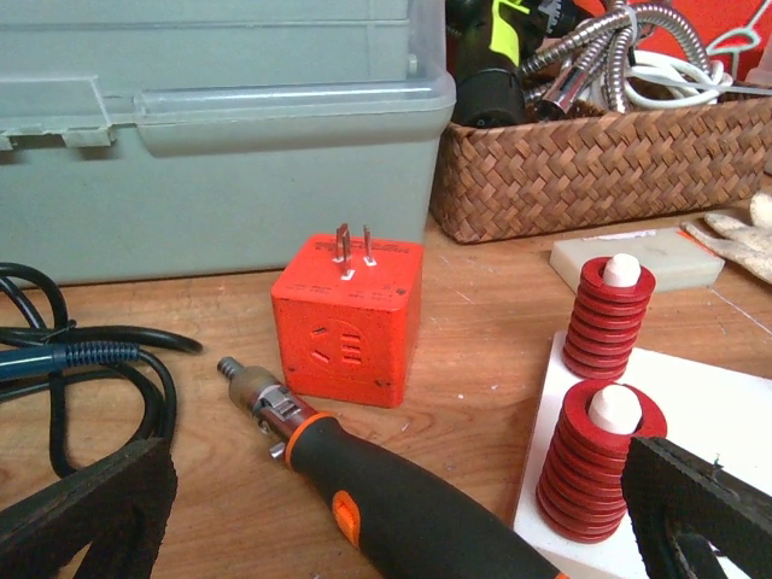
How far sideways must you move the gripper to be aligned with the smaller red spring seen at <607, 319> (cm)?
8.9cm to the right.
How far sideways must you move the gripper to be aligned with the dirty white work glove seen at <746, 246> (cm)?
24.2cm to the right.
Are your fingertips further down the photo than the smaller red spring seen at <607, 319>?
Yes.
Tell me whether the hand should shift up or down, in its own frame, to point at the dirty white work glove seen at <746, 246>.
Down.
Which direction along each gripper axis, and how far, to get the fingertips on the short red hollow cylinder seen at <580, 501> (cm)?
5.8cm to the right; 5.1cm down; 3.4cm forward.
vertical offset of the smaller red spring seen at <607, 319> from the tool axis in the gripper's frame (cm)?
2.4cm down.
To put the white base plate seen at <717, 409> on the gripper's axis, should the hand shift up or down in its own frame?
Down.
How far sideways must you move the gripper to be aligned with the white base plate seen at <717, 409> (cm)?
14.1cm to the right.
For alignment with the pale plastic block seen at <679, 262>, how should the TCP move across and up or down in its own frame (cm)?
17.8cm to the right; 3.7cm down.
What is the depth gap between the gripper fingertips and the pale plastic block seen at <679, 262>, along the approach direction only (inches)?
8.1in.
